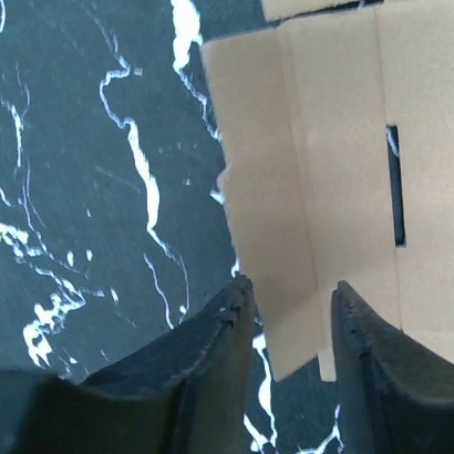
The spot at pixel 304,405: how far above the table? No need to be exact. 0 millimeters
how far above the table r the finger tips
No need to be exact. 57 millimeters
